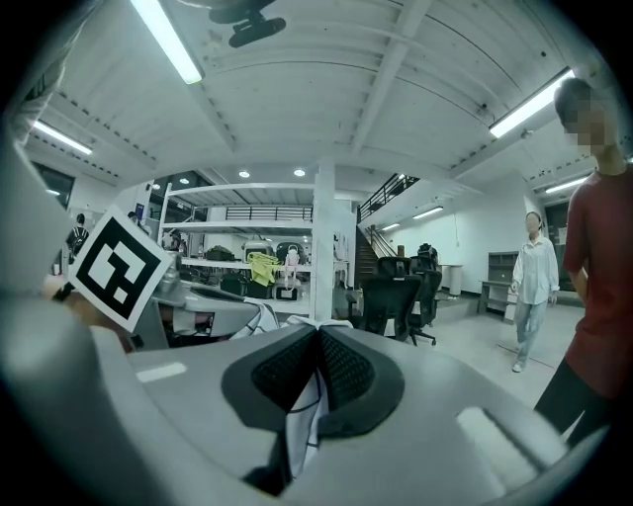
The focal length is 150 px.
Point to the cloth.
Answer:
(305, 409)

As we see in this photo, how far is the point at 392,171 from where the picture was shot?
2105mm

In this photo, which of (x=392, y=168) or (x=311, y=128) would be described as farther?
(x=392, y=168)

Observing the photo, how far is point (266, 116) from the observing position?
1.427m

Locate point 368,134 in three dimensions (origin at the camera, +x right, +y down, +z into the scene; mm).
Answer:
(670, -1609, 1697)

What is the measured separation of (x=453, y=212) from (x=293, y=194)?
4017 mm

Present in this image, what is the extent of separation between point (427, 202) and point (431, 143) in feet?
7.045

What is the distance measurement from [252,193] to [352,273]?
2.997 meters

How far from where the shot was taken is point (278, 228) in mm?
1494

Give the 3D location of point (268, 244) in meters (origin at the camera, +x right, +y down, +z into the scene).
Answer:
(-0.558, -0.078, 1.584)

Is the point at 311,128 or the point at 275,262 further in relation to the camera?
the point at 311,128

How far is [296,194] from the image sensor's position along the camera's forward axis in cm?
162.8

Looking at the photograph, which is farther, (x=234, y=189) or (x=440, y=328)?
(x=440, y=328)

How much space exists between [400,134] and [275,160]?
71.52 inches

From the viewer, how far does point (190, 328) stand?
0.101 m

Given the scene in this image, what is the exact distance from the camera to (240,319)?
137 mm

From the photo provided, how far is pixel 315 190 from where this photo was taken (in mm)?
1472

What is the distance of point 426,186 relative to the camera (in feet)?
8.964
